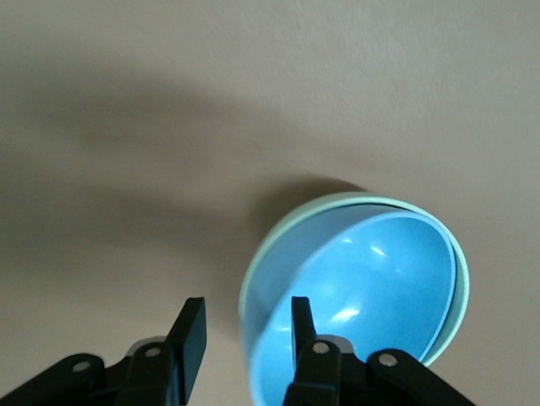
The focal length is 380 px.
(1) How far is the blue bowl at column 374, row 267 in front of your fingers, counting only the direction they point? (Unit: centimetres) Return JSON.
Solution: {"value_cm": 8.7}
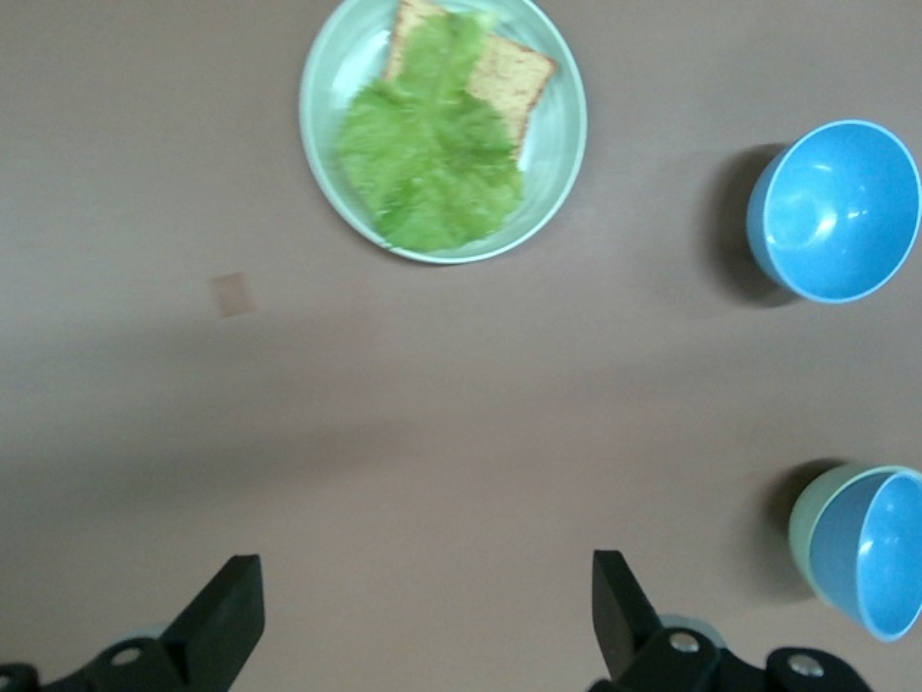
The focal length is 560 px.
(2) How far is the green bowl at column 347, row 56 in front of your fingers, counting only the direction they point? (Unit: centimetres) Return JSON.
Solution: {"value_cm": 24.4}
